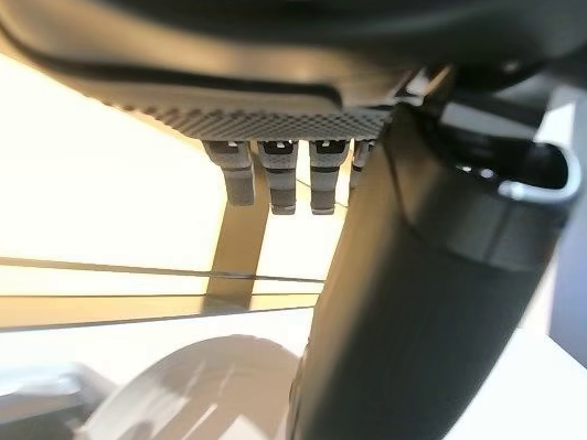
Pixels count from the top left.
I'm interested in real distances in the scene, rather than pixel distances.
**Question:** How far off is the point at (264, 95) from the point at (367, 254)? A rough figure will do. Write numbers in words.
**Answer:** Four centimetres.

**Question:** Find the depth of the point at (367, 254). A rough figure will do. Write numbers in words.
**Answer:** Six centimetres.

**Question:** Quick one: depth of the point at (467, 11)? A rough figure will do. Write numbers in words.
**Answer:** Four centimetres.

**Question:** How do the point at (41, 342) and the point at (388, 282) compare, which is closer to the camera?
**Answer:** The point at (388, 282).

**Question:** How far is the point at (175, 103) located from the point at (467, 11)? A rough figure will do. Write numbers in words.
**Answer:** Five centimetres.

